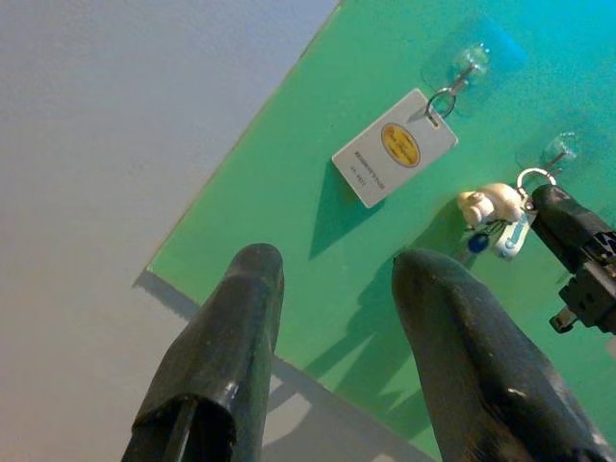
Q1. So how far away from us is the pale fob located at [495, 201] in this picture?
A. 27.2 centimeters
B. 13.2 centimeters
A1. A.

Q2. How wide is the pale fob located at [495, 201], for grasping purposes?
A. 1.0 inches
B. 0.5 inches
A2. A.

